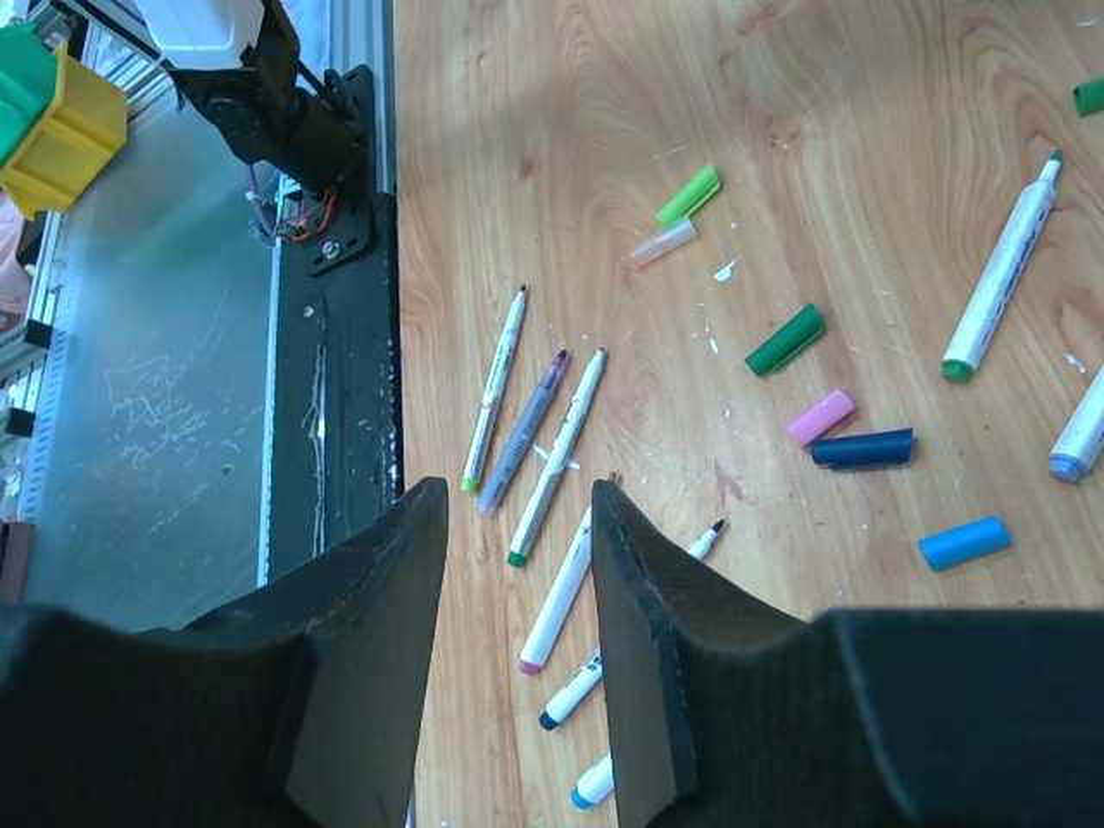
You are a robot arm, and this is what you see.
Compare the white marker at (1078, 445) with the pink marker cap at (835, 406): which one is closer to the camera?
the white marker
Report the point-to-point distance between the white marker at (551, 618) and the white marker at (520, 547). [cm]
4.2cm
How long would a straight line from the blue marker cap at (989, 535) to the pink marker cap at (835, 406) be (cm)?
7.8cm
